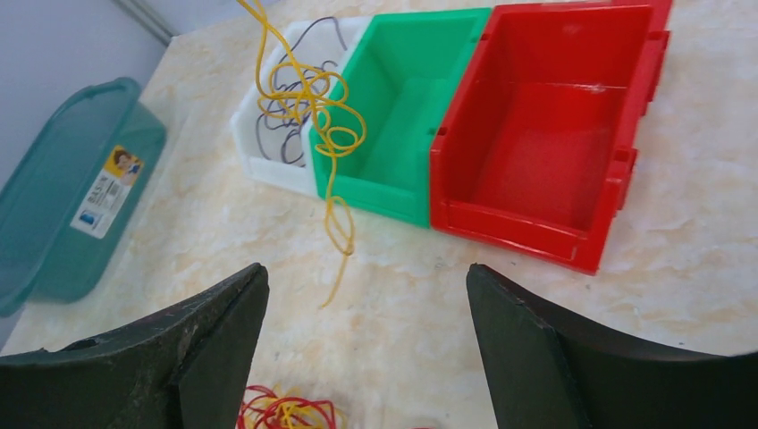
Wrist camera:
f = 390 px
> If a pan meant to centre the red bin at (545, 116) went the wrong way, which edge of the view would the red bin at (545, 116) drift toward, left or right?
right
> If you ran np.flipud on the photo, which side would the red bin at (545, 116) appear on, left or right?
right
